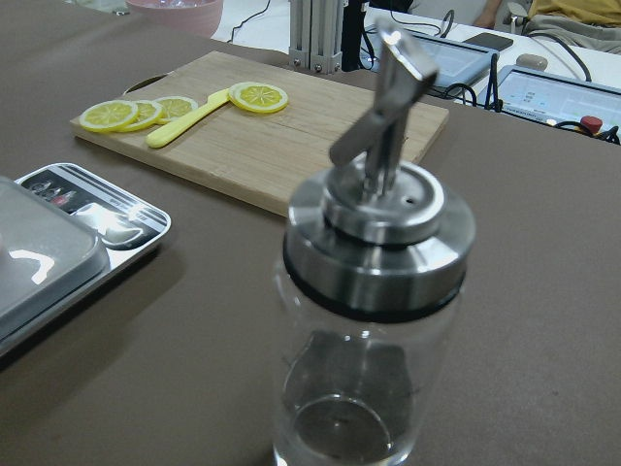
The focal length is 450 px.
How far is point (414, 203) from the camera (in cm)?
11.4
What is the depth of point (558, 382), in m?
0.27
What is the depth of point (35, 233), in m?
0.30
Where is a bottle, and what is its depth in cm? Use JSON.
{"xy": [380, 237], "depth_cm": 10.9}
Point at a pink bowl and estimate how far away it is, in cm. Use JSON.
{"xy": [199, 19], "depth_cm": 87.7}
